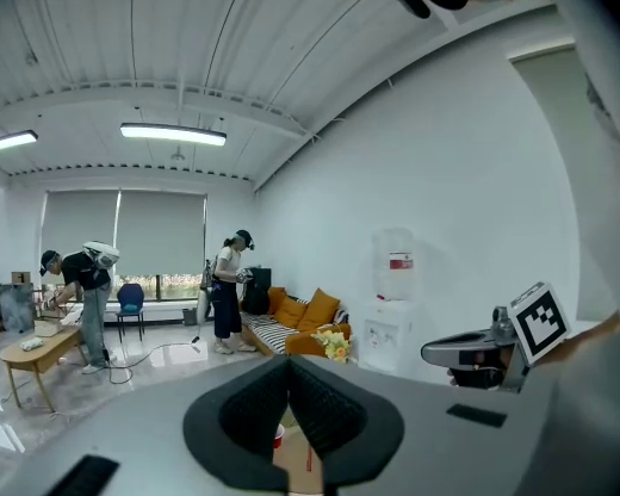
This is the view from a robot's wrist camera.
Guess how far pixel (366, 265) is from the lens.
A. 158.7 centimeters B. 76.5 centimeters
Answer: A. 158.7 centimeters
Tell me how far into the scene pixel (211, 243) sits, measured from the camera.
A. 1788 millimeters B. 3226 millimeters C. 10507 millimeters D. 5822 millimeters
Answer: B. 3226 millimeters
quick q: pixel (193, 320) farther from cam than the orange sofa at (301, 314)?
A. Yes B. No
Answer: A. Yes
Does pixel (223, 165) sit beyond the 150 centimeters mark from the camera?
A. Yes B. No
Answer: A. Yes
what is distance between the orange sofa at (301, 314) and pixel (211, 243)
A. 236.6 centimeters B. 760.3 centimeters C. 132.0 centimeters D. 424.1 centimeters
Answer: A. 236.6 centimeters
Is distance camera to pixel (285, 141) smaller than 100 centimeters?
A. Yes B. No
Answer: B. No
